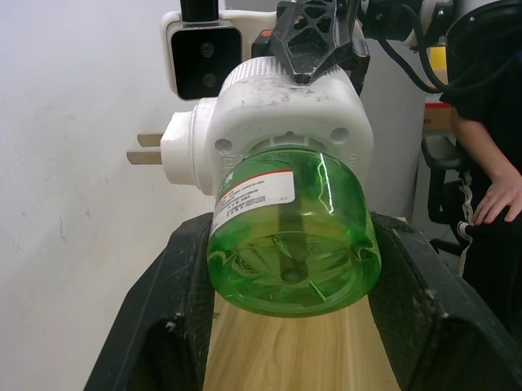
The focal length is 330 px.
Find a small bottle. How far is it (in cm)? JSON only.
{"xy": [292, 252], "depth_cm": 7.1}
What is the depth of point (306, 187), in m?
0.072
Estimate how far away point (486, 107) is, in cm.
83.9
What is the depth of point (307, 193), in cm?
7.1
